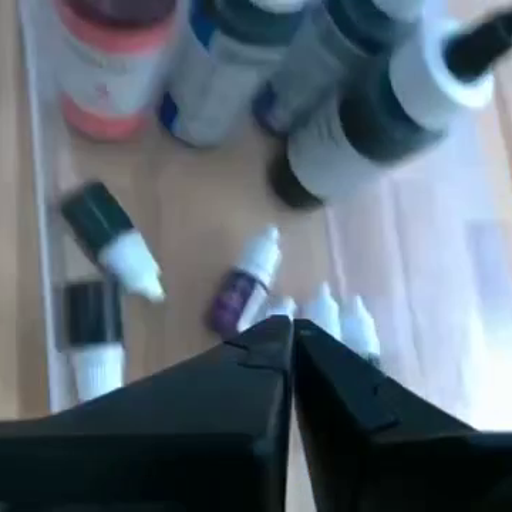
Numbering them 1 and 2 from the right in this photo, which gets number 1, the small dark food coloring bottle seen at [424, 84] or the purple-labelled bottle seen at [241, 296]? the small dark food coloring bottle
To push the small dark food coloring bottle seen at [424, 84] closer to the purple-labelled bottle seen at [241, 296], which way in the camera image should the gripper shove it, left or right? left
